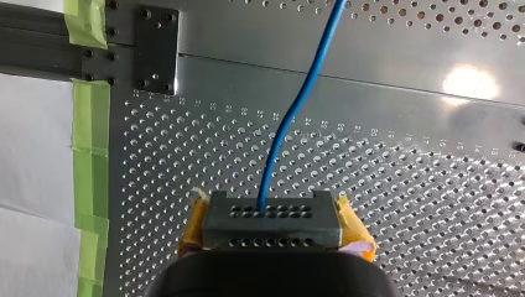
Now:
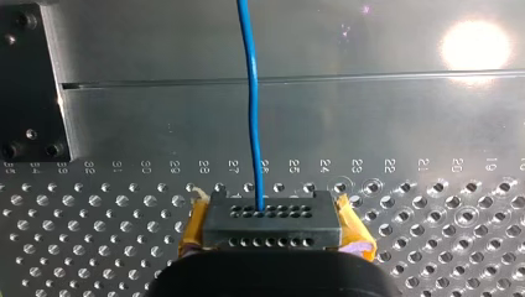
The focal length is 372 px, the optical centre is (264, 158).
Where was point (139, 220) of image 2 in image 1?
[201, 135]
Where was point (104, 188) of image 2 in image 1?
[187, 114]
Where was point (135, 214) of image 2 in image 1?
[200, 131]
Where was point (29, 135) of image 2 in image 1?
[153, 76]
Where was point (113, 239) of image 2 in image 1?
[184, 144]
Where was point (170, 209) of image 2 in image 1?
[220, 132]
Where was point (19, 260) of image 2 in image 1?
[125, 148]
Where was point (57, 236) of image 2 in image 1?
[152, 137]
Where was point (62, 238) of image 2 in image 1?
[155, 138]
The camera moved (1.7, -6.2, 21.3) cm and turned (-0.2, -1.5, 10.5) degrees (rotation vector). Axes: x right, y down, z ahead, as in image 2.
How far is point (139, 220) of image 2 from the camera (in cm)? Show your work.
In image 1: (201, 135)
Lens distortion: small
Without the rotation = (201, 135) rotated by (0.2, 1.5, -10.5) degrees = (208, 145)
Parallax in y = 145 - 220 = -75 px
Pixels from centre = 145 - 158 = -13 px
Depth = (focal length · move down - pixels from centre · move ahead) / parallax = (372 · (-6.2) - (-13) · 21.3) / (-75) = (-2306.4 - (-276.9)) / (-75) = -2029.5 / (-75) = 27.1 cm
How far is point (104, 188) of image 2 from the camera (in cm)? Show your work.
In image 1: (187, 114)
Lens distortion: small
Without the rotation = (187, 114) rotated by (0.2, 1.5, -10.5) degrees = (190, 127)
Parallax in x = 190 - 104 = 86 px
Pixels from centre = 190 - 264 = -74 px
Depth = (focal length · move right - pixels from centre · move ahead) / parallax = (372 · 1.7 - (-74) · 21.3) / 86 = (632.4 - (-1576.2)) / 86 = 2208.6 / 86 = 25.7 cm
